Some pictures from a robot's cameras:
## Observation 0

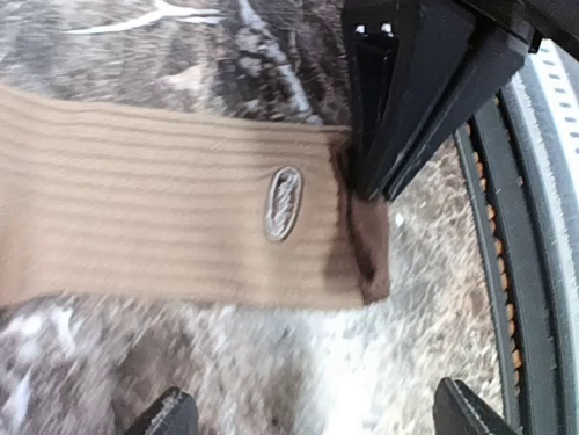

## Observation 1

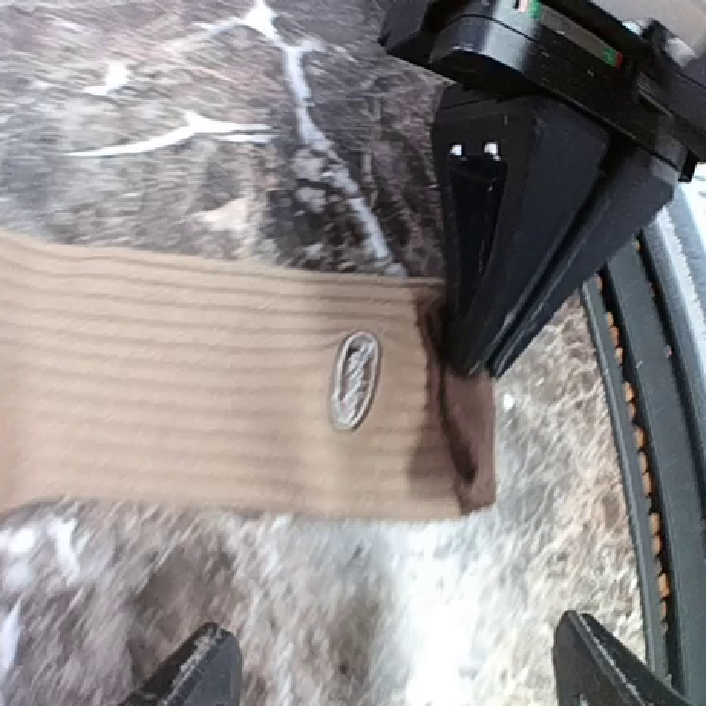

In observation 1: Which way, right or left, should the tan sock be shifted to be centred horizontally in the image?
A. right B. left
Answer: A
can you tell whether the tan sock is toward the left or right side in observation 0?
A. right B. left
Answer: B
